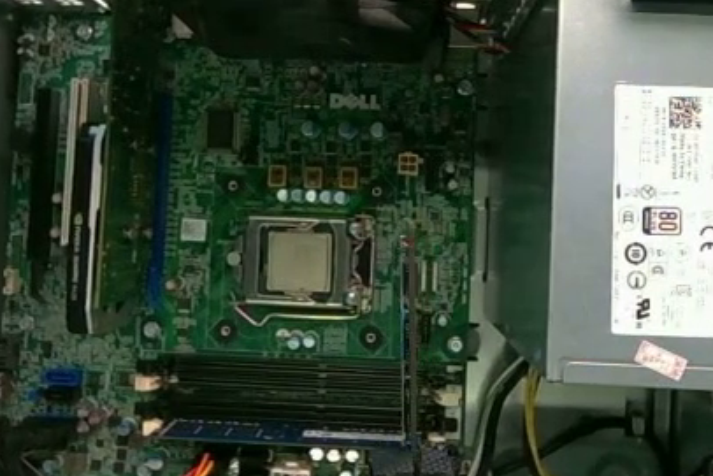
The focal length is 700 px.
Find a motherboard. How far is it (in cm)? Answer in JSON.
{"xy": [237, 248], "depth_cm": 35.8}
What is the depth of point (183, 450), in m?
0.355
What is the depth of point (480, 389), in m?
0.359
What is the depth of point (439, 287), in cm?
35.7
